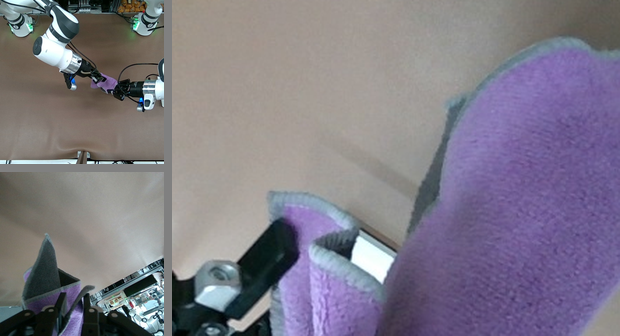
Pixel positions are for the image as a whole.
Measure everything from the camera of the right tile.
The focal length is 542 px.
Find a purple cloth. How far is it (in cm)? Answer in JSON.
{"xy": [546, 272], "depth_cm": 17.1}
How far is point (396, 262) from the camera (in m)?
0.19
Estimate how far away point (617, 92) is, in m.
0.21
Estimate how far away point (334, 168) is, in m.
0.66
